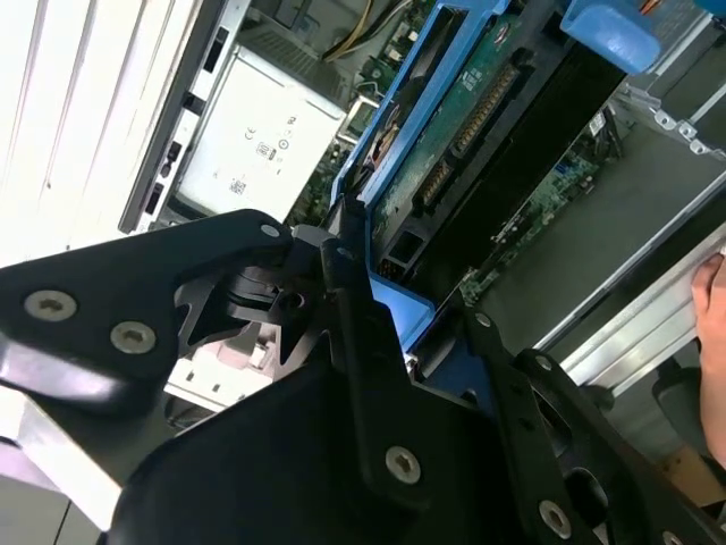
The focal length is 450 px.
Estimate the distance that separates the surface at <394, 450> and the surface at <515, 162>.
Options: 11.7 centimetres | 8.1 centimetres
8.1 centimetres
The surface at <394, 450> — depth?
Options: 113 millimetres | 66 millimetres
66 millimetres
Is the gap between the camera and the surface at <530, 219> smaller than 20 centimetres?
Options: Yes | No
No
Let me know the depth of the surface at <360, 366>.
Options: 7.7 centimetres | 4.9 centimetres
7.7 centimetres
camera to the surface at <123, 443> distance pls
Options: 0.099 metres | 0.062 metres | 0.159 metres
0.062 metres
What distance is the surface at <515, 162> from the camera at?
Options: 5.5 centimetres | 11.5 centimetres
11.5 centimetres
